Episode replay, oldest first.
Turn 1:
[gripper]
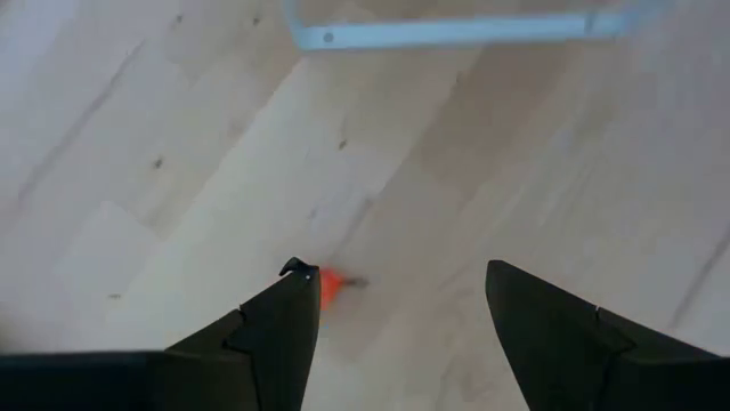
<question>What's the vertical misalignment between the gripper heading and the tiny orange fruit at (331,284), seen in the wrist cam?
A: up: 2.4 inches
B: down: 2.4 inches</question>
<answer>B</answer>
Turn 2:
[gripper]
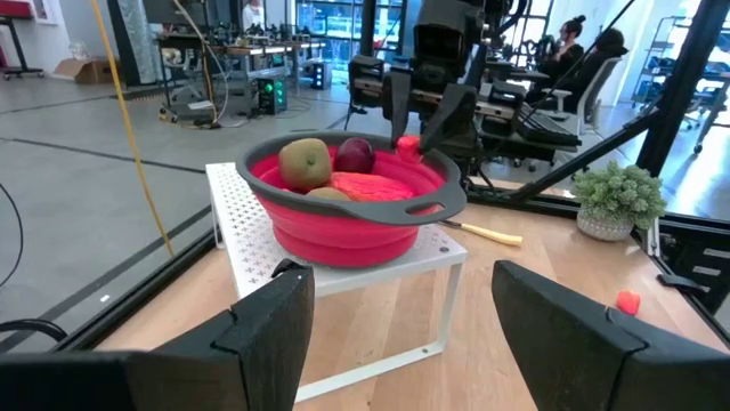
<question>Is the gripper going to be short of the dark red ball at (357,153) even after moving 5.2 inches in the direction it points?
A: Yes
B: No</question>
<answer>A</answer>
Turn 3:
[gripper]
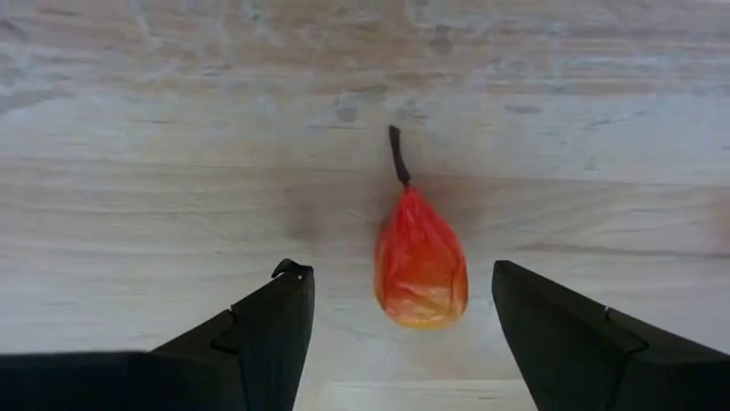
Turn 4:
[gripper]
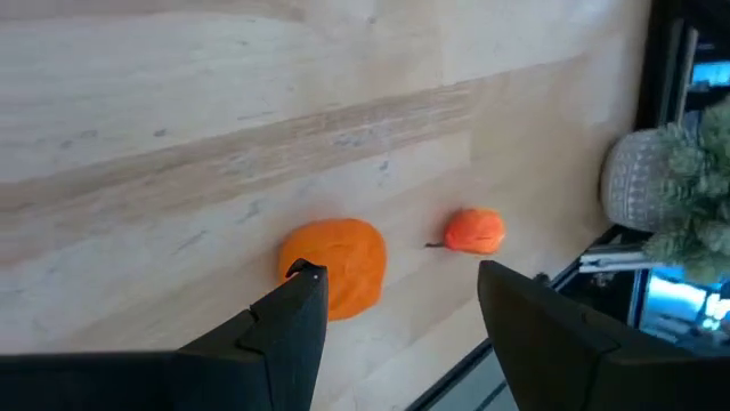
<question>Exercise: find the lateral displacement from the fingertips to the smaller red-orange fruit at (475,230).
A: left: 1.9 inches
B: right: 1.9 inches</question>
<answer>B</answer>
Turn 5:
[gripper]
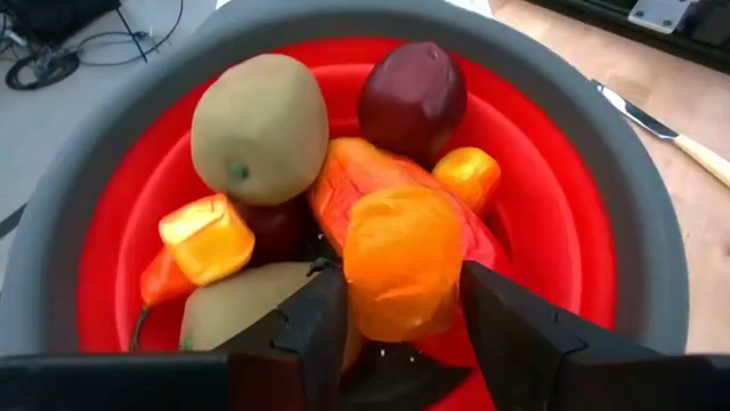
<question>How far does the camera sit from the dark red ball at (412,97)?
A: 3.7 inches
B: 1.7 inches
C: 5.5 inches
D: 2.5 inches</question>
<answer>C</answer>
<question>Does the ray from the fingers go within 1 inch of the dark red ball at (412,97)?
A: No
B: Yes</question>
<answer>A</answer>
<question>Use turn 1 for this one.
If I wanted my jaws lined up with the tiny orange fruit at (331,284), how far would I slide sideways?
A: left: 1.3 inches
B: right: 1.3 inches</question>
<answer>A</answer>
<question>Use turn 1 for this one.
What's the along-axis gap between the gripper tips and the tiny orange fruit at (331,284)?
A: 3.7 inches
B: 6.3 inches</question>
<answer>A</answer>
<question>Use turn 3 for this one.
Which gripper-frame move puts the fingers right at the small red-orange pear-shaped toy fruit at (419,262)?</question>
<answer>right: 0.1 inches, up: 0.5 inches, back: 0.6 inches</answer>
